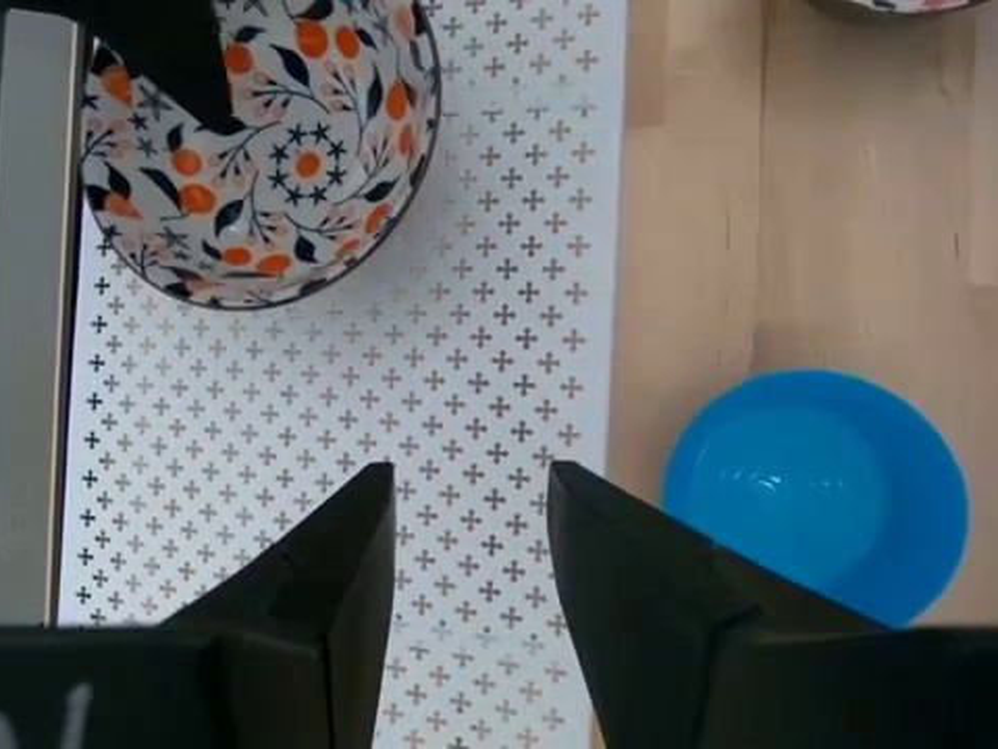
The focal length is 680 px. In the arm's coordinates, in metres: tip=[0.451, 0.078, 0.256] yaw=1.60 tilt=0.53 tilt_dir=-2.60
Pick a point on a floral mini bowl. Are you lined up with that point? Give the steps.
Floral mini bowl: at (246, 207)
Going straight down, the gripper lands at: (550, 474)
Offset right in the image ≈ -0.105 m
Offset up in the image ≈ 0.099 m
Image right, in the arm's axes = (cos(yaw), sin(yaw)) = (cos(1.60), sin(1.60)) = (-0.029, 1.000)
Image up, in the arm's axes = (-sin(yaw), cos(yaw)) = (-1.000, -0.029)
Move = offset right · image right + offset up · image up = -0.105 · (-0.029, 1.000) + 0.099 · (-1.000, -0.029) = (-0.096, -0.108) m
Goal = tip + move = (0.451, 0.078) + (-0.096, -0.108) = (0.355, -0.030) m
Distance to move = √((-0.096)² + (-0.108)²) = 0.144 m
Lined up (within 0.02 m)? 0.144 ≥ 0.02, so no
